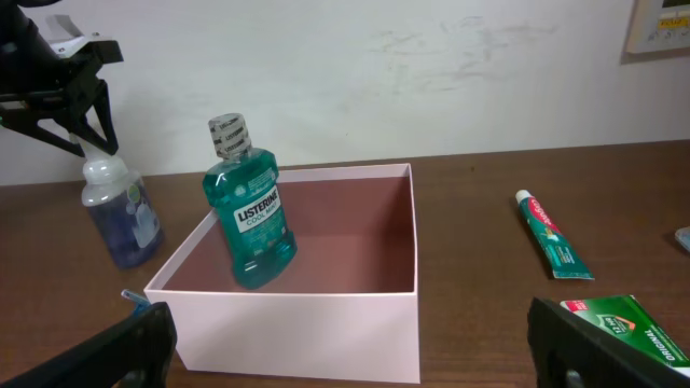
Find the displacement vector from the gripper fingertips to the mouthwash bottle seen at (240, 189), in mm, with components along the camera axes, x right, y down, z forward.
-92, -38, 224
